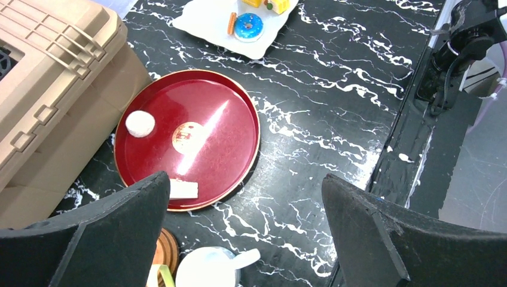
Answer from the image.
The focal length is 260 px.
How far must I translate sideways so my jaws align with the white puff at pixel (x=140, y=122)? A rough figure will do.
22 centimeters to the left
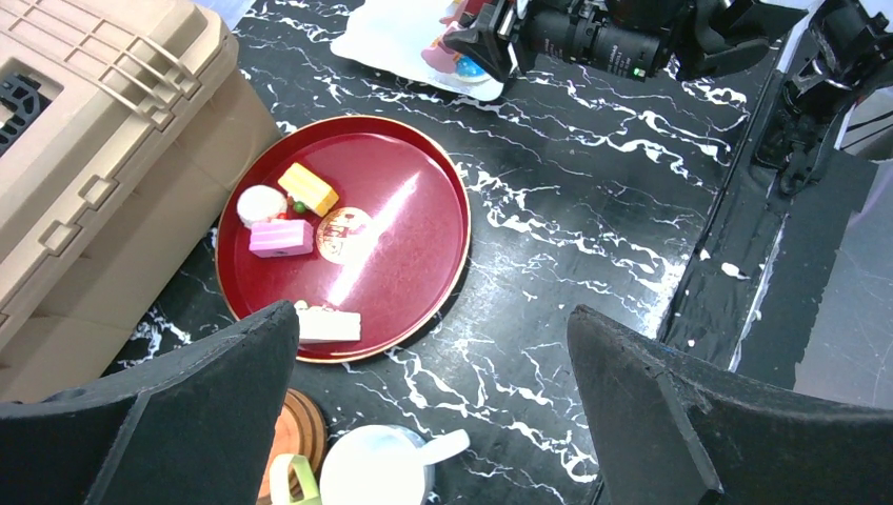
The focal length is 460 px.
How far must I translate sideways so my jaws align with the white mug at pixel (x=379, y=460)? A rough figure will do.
5 centimeters to the left
